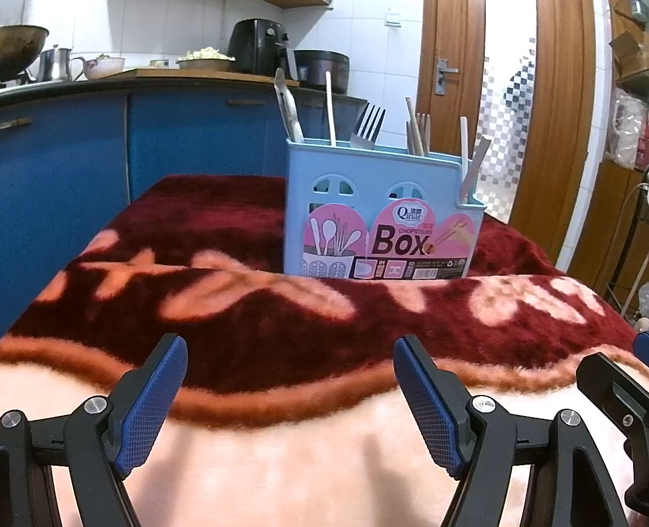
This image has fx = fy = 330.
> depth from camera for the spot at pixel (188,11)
Around 94.3 cm.
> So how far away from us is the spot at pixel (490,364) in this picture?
Around 19.2 cm.
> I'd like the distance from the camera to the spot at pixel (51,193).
Around 41.6 cm.
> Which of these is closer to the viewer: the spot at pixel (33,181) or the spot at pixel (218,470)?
The spot at pixel (218,470).
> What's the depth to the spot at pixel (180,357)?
Around 10.3 cm.
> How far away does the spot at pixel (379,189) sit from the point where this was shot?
Around 25.2 cm.
